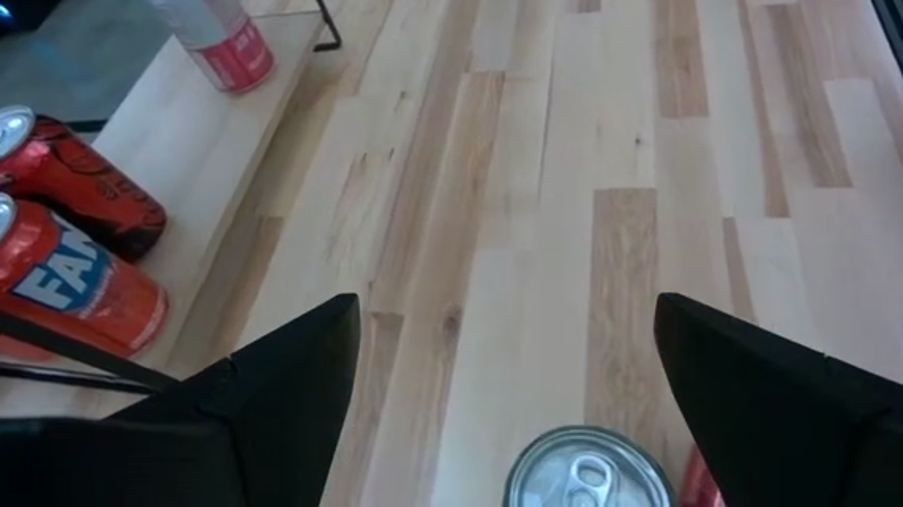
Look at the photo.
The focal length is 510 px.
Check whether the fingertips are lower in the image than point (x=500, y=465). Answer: no
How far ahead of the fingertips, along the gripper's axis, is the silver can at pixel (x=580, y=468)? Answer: approx. 0.046 m
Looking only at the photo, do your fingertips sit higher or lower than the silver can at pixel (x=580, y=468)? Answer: higher
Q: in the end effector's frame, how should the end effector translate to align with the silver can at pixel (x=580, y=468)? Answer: right by 0.032 m / down by 0.088 m
